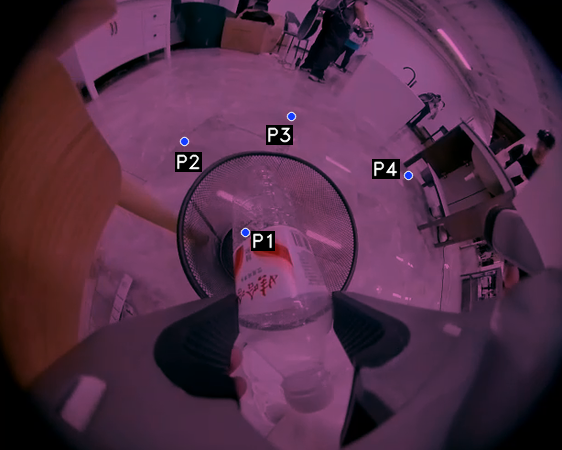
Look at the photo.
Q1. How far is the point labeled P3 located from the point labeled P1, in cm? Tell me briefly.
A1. Approximately 84.3 centimeters.

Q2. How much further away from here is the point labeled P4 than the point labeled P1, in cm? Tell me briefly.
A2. Looks like 91.4 centimeters.

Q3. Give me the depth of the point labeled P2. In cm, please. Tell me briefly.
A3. Estimated at 43.0 centimeters.

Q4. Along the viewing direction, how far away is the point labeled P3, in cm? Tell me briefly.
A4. 66.7 centimeters, roughly.

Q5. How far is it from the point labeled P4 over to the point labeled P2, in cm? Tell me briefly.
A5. Roughly 171.4 centimeters in a straight line.

